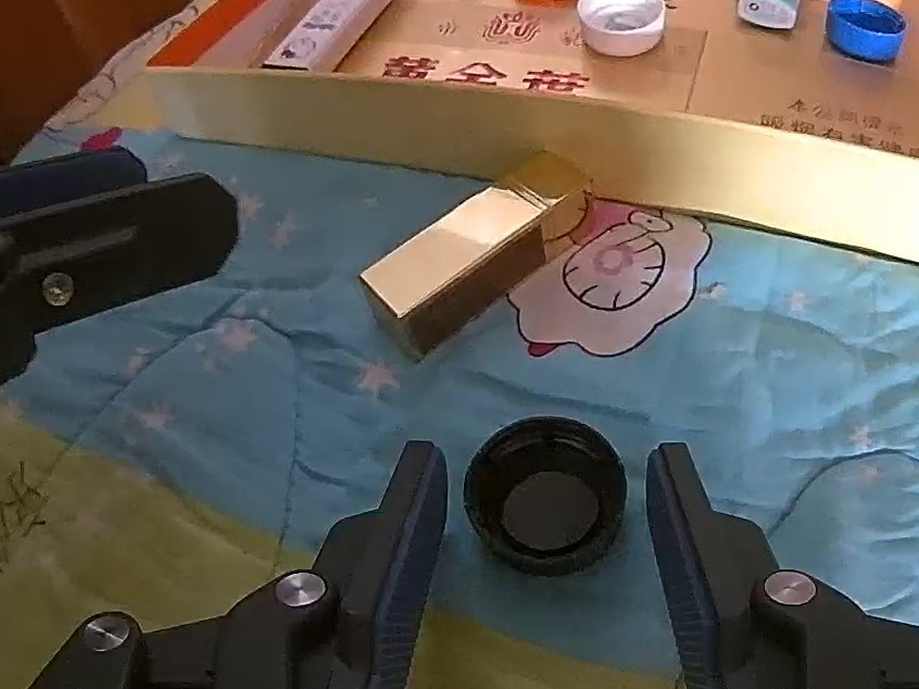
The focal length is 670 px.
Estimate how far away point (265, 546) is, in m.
0.13
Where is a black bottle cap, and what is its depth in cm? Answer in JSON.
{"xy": [542, 486], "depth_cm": 12.9}
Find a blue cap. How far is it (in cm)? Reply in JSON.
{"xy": [868, 30], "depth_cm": 22.1}
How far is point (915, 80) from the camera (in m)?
0.21
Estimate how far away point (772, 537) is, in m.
0.12
